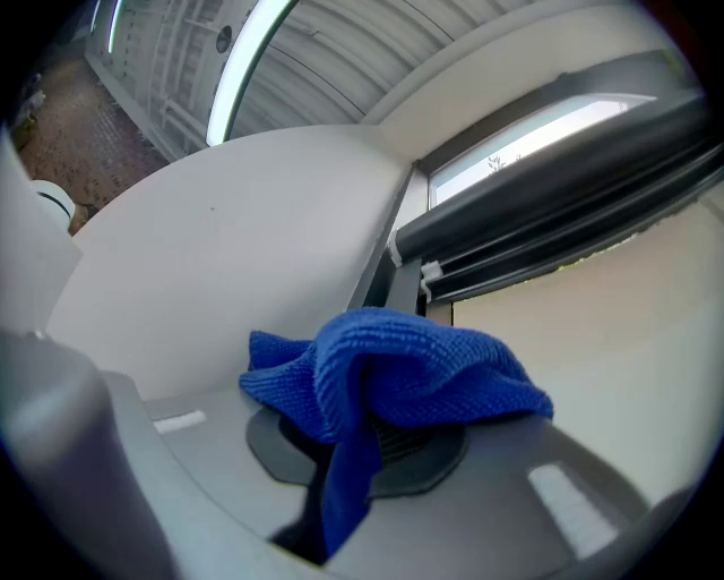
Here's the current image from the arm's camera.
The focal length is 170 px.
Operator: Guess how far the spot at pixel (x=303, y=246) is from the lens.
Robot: 0.200 m or so.
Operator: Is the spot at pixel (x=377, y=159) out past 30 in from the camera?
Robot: No.
